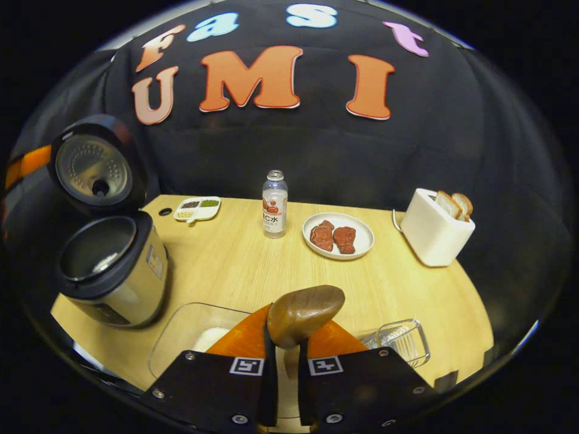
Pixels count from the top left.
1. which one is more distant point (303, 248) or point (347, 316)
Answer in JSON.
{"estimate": "point (303, 248)"}
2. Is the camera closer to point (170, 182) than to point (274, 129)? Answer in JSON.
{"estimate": false}
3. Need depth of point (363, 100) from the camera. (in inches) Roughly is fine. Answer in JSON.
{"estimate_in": 20}
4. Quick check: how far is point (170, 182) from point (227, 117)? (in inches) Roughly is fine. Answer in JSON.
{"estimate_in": 17}
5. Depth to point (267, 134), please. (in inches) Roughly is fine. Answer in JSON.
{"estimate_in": 24}
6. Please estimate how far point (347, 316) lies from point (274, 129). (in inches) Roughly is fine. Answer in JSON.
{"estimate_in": 26}
